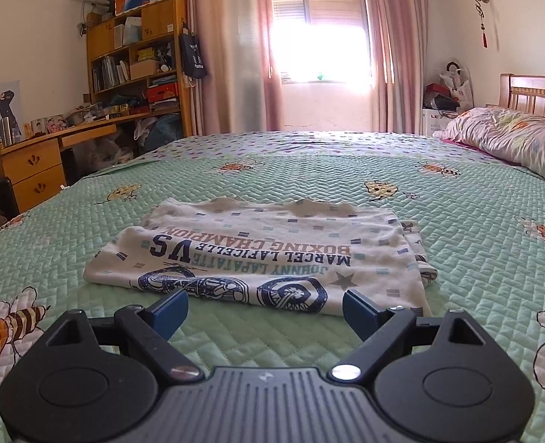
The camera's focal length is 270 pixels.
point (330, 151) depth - 93.9 centimeters
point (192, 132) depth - 218.4 centimeters
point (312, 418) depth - 4.3 centimeters
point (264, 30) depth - 197.7 centimeters
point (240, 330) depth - 20.1 centimeters
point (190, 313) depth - 22.0 centimeters
